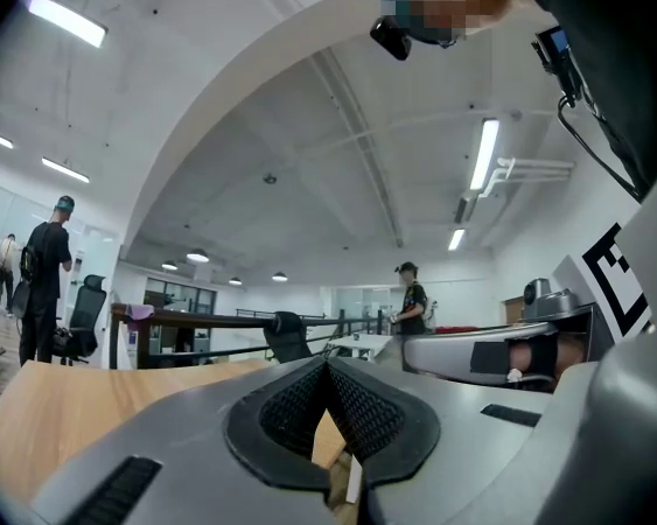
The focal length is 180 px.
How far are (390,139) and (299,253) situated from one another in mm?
4780

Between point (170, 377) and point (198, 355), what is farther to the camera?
point (198, 355)

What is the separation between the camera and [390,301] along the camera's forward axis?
5559mm

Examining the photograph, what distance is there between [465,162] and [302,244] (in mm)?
4615

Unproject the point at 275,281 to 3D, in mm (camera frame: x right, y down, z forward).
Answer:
(-1922, 700, 6241)

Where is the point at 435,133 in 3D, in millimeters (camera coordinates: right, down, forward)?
(1509, -1821, 1966)

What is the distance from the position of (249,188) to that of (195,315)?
3090 millimetres

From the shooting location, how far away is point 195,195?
3.152m

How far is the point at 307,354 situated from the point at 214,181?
349.8 cm

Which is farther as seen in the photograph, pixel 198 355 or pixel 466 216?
pixel 466 216

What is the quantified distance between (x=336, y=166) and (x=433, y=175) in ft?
5.688

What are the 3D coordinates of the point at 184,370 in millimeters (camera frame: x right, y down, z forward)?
(-661, 494, 585)

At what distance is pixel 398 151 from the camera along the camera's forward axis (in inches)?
93.90

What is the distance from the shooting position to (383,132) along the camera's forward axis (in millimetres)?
2097

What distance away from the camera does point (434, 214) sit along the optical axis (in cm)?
382.8

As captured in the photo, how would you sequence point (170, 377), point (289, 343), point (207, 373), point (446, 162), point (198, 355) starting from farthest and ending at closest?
1. point (446, 162)
2. point (289, 343)
3. point (198, 355)
4. point (207, 373)
5. point (170, 377)

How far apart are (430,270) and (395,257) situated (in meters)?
1.182

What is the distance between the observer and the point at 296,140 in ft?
7.776

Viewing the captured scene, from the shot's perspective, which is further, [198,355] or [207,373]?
[198,355]

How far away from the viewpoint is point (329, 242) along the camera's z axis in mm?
5450

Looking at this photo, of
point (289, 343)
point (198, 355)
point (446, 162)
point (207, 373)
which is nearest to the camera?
point (207, 373)

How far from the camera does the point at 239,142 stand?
226.9 cm

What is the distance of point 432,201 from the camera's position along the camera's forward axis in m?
3.412
